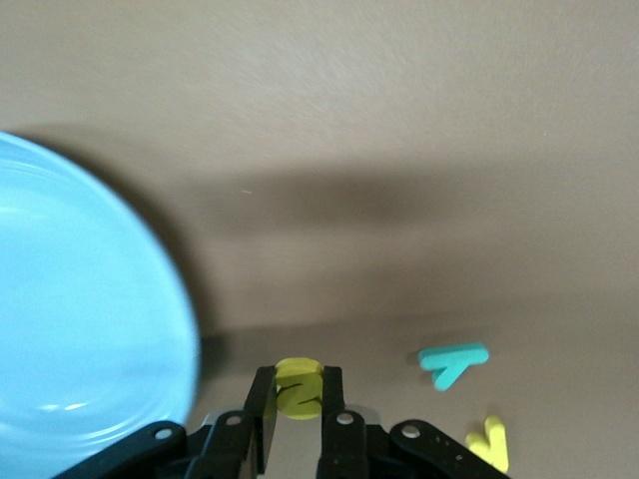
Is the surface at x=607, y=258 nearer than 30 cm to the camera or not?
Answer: yes
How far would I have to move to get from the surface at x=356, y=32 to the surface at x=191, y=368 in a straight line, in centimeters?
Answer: about 17.1 cm
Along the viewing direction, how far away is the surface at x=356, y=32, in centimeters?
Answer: about 16.7 cm
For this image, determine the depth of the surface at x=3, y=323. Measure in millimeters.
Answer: about 201 mm
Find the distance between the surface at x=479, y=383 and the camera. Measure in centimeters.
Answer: about 21.2 cm
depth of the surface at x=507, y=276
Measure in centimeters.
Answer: about 19.5 cm
